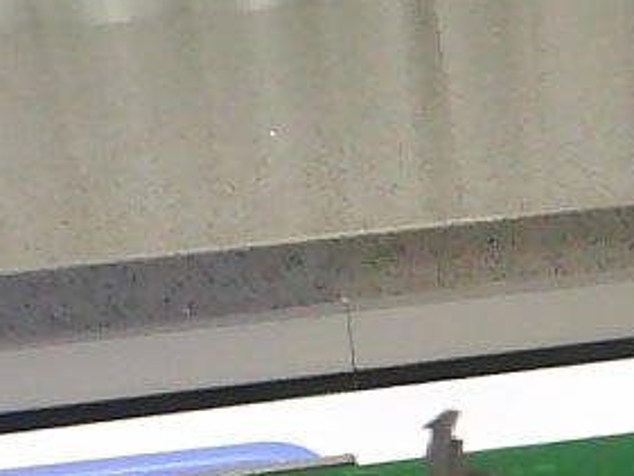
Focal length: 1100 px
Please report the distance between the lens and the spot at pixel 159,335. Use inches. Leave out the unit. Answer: 23.9
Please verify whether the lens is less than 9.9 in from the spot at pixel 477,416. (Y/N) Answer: N.
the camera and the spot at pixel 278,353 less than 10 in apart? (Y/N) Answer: N.
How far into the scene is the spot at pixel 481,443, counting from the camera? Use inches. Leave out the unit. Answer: 21.7
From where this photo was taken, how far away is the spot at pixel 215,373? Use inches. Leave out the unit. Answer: 24.3
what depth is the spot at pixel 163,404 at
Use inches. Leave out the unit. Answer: 24.6
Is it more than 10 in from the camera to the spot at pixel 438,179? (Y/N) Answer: Y.
